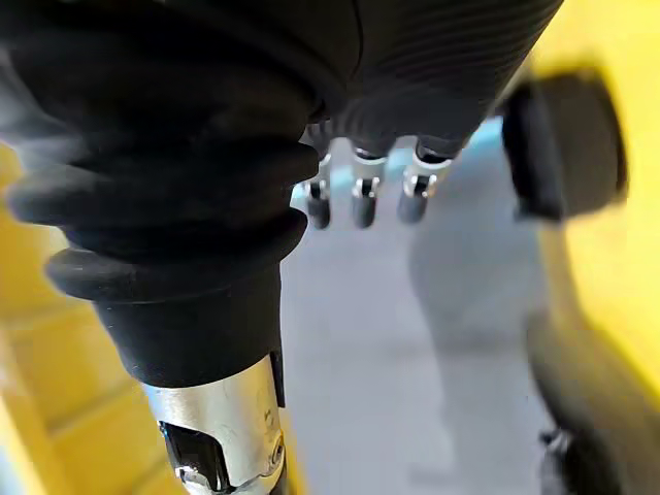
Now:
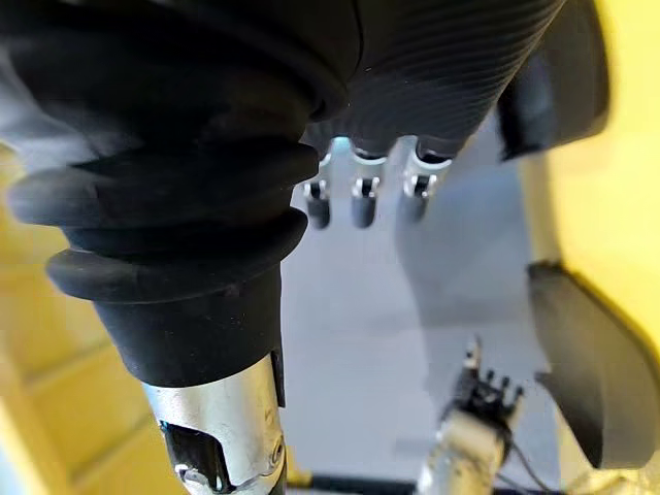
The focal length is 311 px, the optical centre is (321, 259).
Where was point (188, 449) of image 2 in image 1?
on the gripper
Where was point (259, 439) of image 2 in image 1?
on the gripper
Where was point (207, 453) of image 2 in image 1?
on the gripper
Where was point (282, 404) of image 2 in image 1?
on the gripper
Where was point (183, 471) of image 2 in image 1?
on the gripper
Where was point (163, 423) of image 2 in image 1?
on the gripper
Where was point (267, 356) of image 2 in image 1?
on the gripper
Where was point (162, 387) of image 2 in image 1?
on the gripper
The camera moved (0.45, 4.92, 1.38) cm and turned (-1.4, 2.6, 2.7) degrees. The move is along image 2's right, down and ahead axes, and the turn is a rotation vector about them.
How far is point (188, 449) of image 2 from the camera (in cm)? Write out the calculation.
Match in image 1: it moves with the camera, so can't triangulate
Depth by eye ~ 8.5 cm
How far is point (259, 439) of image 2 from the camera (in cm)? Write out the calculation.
Match in image 1: it moves with the camera, so can't triangulate
Depth by eye ~ 9.0 cm
